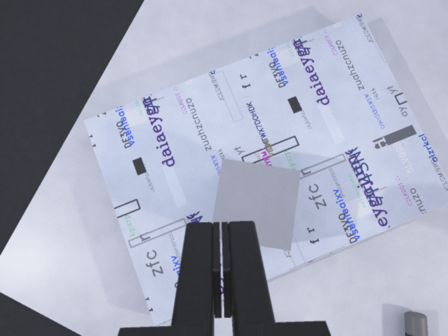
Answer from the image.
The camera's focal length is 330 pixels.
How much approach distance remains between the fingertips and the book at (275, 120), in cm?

12.8

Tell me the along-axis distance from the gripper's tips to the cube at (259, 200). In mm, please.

56

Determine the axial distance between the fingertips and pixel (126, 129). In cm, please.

12.8

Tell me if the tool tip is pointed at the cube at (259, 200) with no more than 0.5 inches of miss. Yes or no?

No

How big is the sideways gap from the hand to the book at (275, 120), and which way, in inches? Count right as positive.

1.7

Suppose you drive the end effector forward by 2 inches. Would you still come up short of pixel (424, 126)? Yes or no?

Yes

